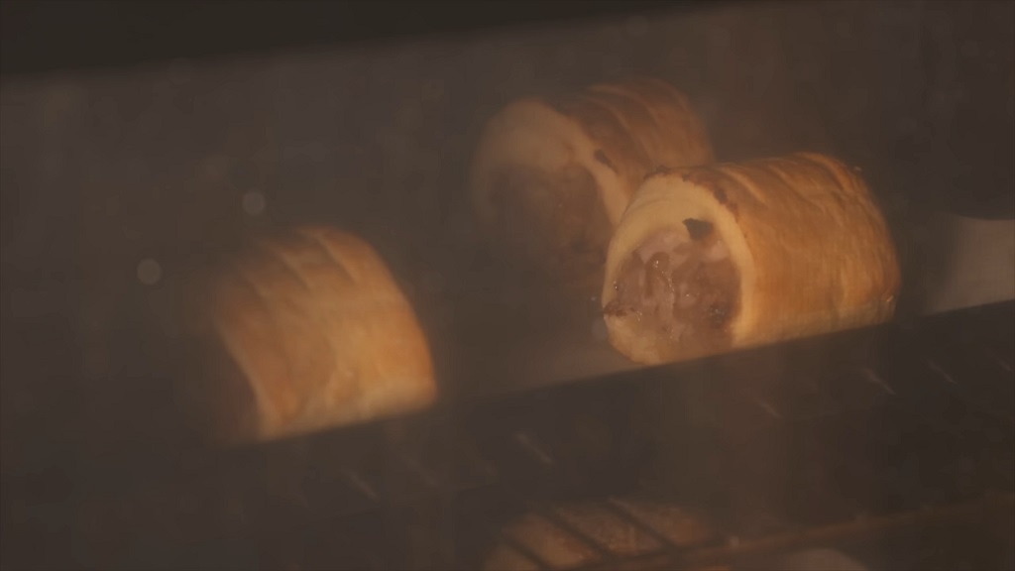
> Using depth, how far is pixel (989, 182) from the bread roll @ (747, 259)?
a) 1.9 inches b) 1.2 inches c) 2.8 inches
c
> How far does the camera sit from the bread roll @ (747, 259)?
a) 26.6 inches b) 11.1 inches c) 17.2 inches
c
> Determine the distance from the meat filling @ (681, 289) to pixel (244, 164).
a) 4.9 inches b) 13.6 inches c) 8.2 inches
a
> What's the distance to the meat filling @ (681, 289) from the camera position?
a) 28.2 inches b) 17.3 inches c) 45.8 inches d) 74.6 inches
b
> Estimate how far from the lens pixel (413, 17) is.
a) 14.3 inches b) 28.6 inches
a
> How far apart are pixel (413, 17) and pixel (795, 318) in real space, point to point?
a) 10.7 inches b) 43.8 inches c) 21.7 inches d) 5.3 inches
d
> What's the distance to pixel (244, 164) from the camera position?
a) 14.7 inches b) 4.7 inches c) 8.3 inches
a
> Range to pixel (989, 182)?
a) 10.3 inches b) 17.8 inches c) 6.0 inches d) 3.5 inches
b
